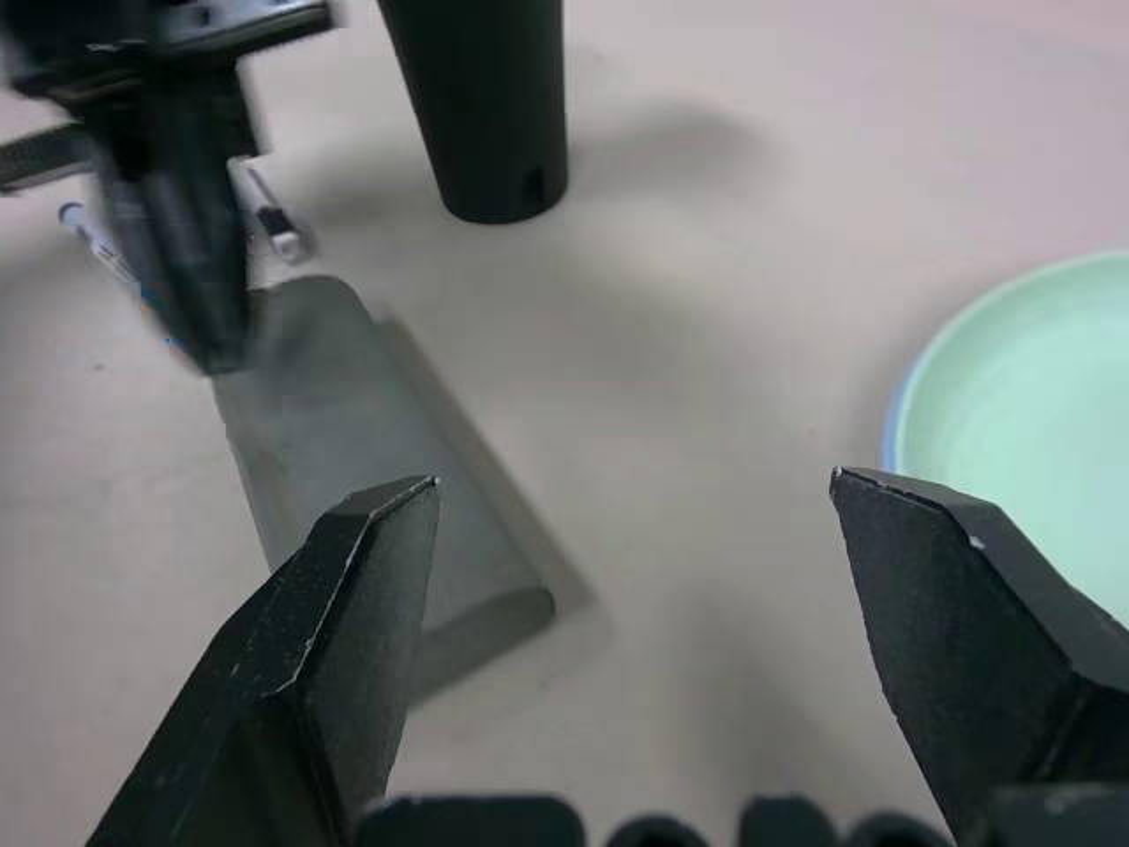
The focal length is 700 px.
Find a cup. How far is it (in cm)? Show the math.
Position in the image: (477, 108)
Endpoints: (415, 113), (563, 108)
Size in pixels = √((563 - 415)² + (113 - 108)²) = 148 px
Actual size ≈ 5.6 cm
Depth = focal length × actual size / size in pixels = 700 × 5.6 / 148 = 26.5 cm
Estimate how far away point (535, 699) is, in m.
0.168
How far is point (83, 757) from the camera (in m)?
0.170
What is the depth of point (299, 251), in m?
0.296
